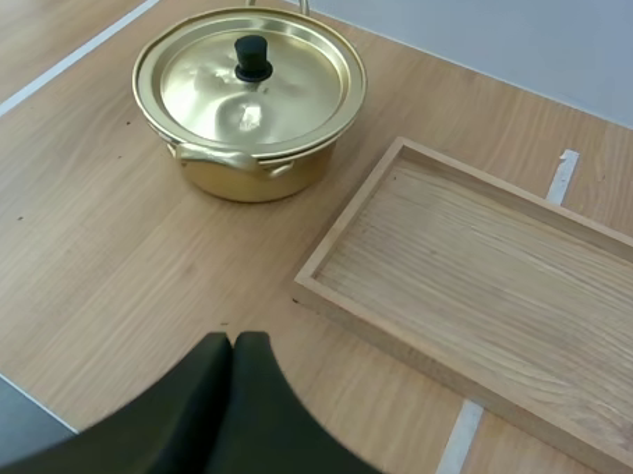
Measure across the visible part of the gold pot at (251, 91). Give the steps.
Actual span: about 16.6 cm
Edge pixels: (202, 14), (316, 180)
Span in pixels = sqrt((316 - 202)^2 + (180 - 14)^2) = 201 px
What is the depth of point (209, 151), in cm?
32.8
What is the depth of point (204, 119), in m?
0.371
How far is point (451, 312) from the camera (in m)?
0.357
